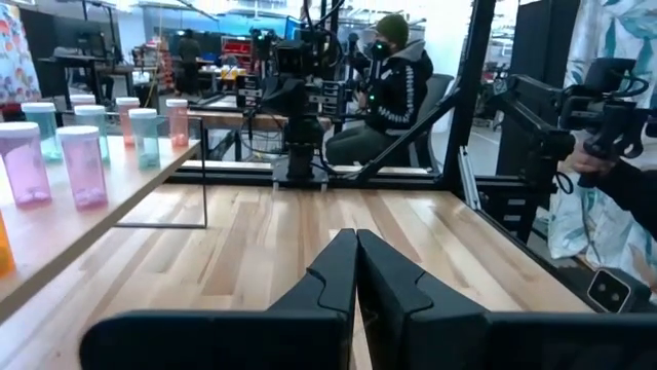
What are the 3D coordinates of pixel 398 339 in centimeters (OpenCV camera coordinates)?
(1.3, 3.0, 6.5)

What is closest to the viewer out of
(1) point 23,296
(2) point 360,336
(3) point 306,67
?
(1) point 23,296

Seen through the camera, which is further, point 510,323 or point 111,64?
point 111,64

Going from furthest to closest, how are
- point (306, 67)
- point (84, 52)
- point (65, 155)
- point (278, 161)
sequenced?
point (84, 52) → point (278, 161) → point (306, 67) → point (65, 155)

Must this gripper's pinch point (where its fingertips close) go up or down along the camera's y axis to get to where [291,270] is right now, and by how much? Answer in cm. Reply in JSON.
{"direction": "down", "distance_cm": 9.6}

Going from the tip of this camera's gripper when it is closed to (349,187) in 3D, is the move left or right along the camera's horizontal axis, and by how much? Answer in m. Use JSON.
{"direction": "right", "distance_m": 0.035}

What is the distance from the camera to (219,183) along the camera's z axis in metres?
0.756

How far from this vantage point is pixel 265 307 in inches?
15.25

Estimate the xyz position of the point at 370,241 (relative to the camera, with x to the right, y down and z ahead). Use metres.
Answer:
(0.011, 0.015, 0.095)

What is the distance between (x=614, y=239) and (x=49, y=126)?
298.4cm

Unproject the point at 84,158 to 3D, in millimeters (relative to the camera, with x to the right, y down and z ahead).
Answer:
(-192, -22, 257)

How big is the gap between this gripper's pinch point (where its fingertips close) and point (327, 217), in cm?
52.4

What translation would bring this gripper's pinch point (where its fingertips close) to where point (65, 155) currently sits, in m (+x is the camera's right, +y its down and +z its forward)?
(-0.216, -0.044, 0.146)

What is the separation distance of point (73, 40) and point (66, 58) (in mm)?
230

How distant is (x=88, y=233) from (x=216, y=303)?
19.0 cm

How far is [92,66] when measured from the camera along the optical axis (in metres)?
4.001

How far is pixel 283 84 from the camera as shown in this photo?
1.908 feet

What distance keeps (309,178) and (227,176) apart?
0.189 m

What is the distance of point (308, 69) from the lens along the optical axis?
577 millimetres

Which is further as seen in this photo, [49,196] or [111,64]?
[111,64]

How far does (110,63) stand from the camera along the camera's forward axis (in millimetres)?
4083

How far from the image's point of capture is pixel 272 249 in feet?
1.670

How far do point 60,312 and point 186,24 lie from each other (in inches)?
173.10

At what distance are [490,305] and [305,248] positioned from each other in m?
0.267

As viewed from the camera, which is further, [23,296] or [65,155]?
[65,155]

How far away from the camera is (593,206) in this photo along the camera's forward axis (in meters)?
2.429

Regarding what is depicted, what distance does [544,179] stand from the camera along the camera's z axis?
84.8cm
